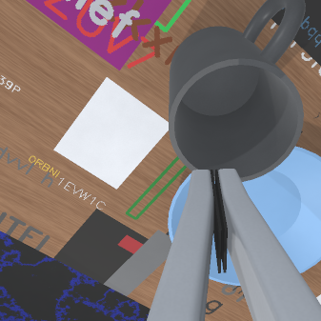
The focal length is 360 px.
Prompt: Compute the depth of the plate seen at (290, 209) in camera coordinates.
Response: 32.6 cm

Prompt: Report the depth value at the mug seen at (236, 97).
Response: 27.4 cm

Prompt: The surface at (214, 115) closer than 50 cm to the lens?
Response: yes

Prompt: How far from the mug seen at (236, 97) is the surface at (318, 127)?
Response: 7.6 cm

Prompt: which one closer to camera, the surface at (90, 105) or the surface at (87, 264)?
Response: the surface at (90, 105)

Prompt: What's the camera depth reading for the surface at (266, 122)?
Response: 22.9 cm

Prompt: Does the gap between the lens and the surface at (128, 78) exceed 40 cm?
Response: no

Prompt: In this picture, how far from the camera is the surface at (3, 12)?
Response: 25.3 cm

